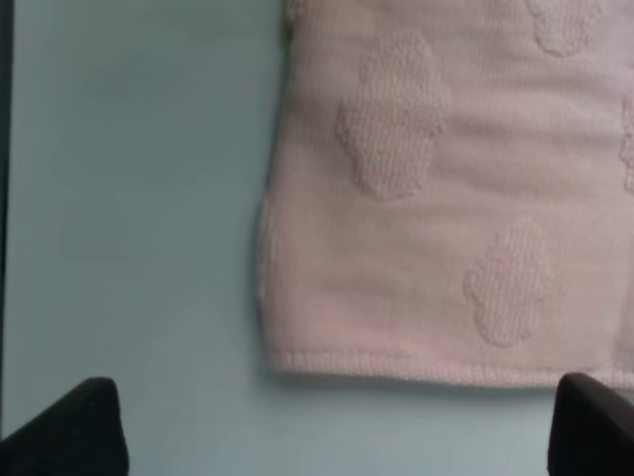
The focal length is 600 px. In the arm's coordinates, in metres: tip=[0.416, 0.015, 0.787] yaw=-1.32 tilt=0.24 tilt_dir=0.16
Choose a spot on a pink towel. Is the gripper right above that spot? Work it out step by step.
Pink towel: pixel (448, 218)
Spot straight below the gripper: (327, 320)
Error right in the image ≈ 0.035 m
Error up in the image ≈ 0.029 m
Image right, in the arm's axes = (cos(yaw), sin(yaw)) = (cos(-1.32), sin(-1.32)) = (0.248, -0.969)
Image up, in the arm's axes = (-sin(yaw), cos(yaw)) = (0.969, 0.248)
Move = error right · image right + error up · image up = 0.035 · (0.248, -0.969) + 0.029 · (0.969, 0.248) = (0.037, -0.027) m
Target = tip + move = (0.416, 0.015) + (0.037, -0.027) = (0.453, -0.012) m
Distance to move = √(0.037² + (-0.027)²) = 0.046 m
Lined up (within 0.02 m)? 0.046 ≥ 0.02, so no
